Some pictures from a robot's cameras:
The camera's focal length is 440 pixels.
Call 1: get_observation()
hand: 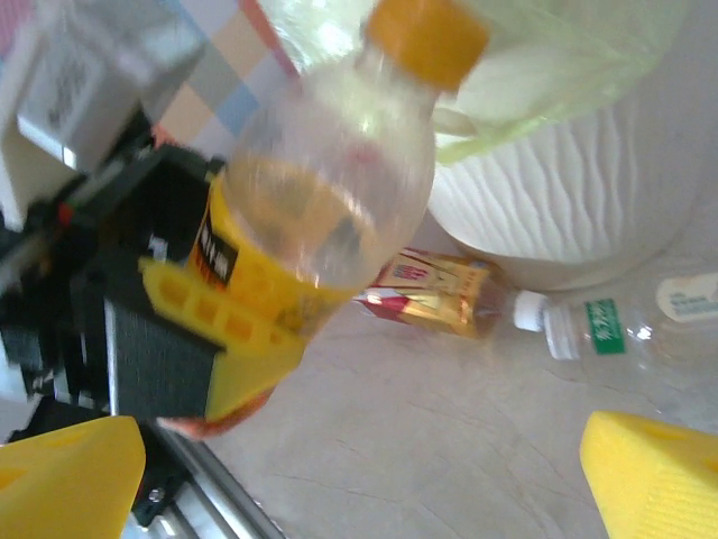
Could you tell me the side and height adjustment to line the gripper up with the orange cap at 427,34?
That's 1.6 centimetres right and 7.7 centimetres up.

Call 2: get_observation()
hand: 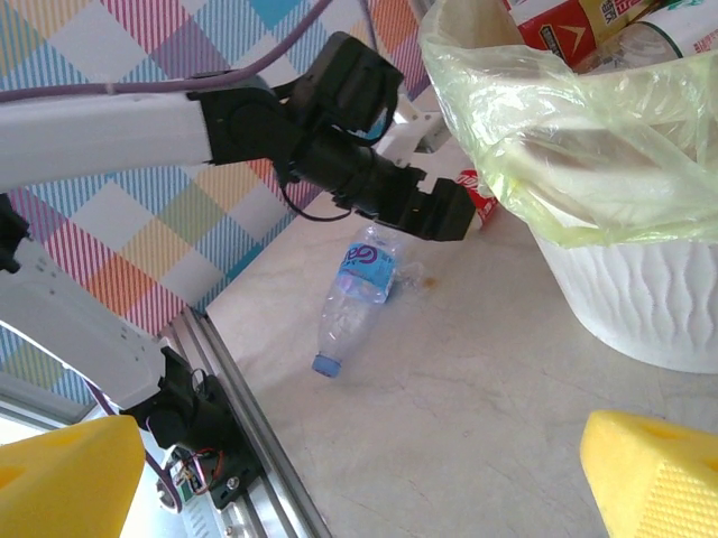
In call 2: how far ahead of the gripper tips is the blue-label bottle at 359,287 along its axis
The blue-label bottle at 359,287 is 40.2 centimetres ahead.

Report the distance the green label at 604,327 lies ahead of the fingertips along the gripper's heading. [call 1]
18.7 centimetres from the fingertips.

